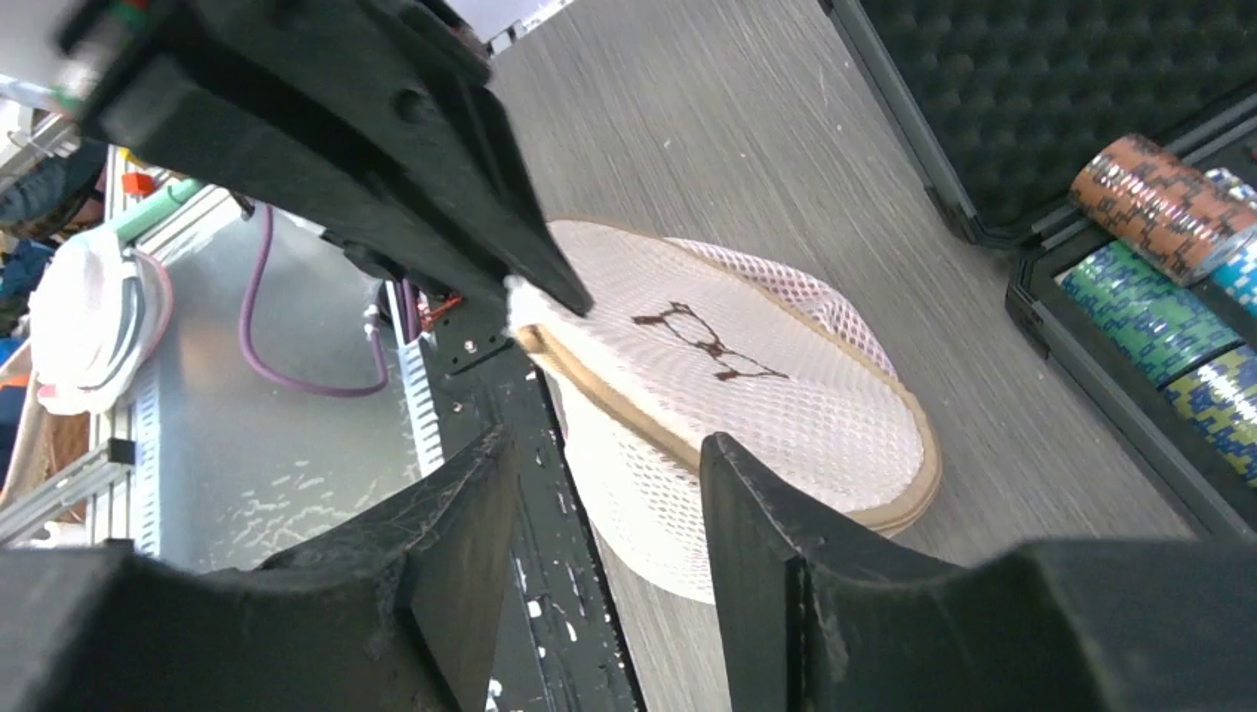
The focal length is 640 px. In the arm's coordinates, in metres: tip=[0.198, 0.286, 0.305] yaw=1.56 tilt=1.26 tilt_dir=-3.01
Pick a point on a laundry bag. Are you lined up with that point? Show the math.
Laundry bag: at (722, 344)
Going straight down, the gripper lands at: (795, 545)
Error right in the image: about 0.013 m (measured parallel to the ground, though from here the point appears left of the landing spot)
Error up in the image: about 0.047 m
Image right, in the arm's axes = (cos(yaw), sin(yaw)) = (cos(1.56), sin(1.56)) = (0.011, 1.000)
Image up, in the arm's axes = (-sin(yaw), cos(yaw)) = (-1.000, 0.011)
Move = error right * image right + error up * image up = 0.013 * (0.011, 1.000) + 0.047 * (-1.000, 0.011) = (-0.047, 0.014) m
Target = tip + move = (0.198, 0.286) + (-0.047, 0.014) = (0.151, 0.300) m
Distance to move = sqrt((-0.047)^2 + 0.014^2) = 0.049 m
Lined up (within 0.02 m)? 0.049 >= 0.02, so no
